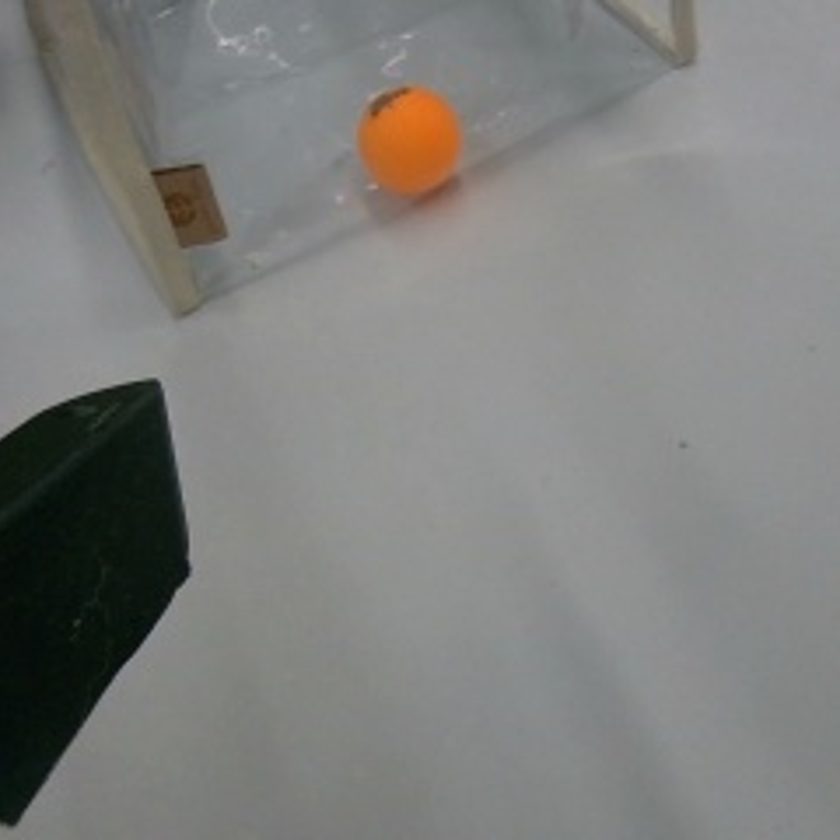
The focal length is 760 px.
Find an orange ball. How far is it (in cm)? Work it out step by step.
Pixel: (407, 131)
Edge pixels: (409, 89), (409, 194)
Apparent size = 194 - 89 = 105 px
Physical size ≈ 3.8 cm
Depth = focal length · physical size / apparent size = 760 · 3.8 / 105 = 27.5 cm
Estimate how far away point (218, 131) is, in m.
0.345
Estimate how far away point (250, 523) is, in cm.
24.9
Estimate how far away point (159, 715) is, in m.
0.222
